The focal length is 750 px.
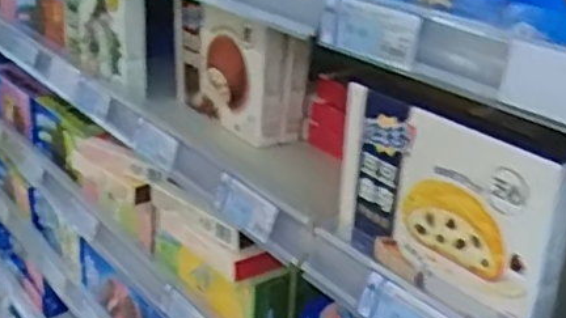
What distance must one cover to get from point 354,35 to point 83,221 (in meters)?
0.77

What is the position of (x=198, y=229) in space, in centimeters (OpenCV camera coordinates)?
(-9.1, 7.6, 80.4)

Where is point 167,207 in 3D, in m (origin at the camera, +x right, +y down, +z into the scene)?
(-0.132, 0.055, 0.848)

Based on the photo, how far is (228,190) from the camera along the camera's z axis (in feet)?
2.40

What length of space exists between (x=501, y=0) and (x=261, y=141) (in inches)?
16.77

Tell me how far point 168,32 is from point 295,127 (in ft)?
0.70

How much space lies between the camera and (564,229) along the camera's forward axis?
47.1 cm

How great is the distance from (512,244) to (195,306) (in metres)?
0.50

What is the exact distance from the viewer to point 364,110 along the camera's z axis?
56.9cm

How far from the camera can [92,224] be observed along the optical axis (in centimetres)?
117.4

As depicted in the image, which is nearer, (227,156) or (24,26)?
(227,156)

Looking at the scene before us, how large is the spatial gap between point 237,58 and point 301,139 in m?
0.12

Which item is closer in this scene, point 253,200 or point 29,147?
point 253,200

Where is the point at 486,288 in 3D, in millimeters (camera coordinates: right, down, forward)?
(136, 87, 505)

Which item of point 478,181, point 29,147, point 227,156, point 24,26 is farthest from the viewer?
point 29,147

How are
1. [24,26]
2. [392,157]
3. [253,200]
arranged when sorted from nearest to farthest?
[392,157]
[253,200]
[24,26]

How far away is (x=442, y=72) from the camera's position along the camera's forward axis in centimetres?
47.2

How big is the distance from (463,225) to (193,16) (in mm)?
497

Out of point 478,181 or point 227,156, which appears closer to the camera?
point 478,181

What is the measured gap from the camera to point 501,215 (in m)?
0.48

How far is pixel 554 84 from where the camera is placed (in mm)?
417

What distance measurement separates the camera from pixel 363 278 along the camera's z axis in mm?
591

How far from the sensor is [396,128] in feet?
1.81
